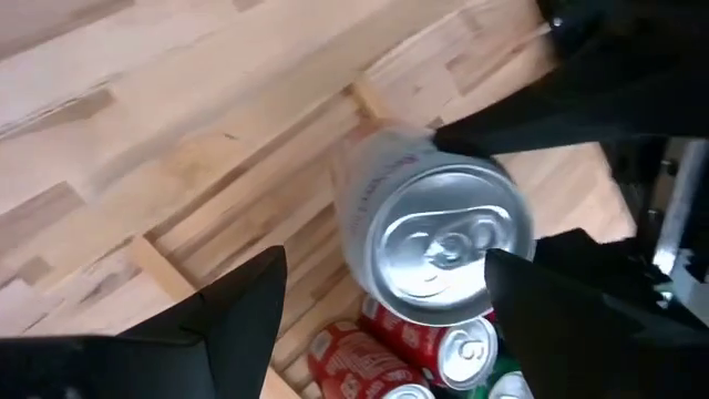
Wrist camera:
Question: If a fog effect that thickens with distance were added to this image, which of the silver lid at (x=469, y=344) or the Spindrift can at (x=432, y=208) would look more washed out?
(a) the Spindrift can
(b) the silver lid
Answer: b

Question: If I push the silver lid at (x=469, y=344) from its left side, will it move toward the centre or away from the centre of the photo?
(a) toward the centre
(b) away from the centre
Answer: b

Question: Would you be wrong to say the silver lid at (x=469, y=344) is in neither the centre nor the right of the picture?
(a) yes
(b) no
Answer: a

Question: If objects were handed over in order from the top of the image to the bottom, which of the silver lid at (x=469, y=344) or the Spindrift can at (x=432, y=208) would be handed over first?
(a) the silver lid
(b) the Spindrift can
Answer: b

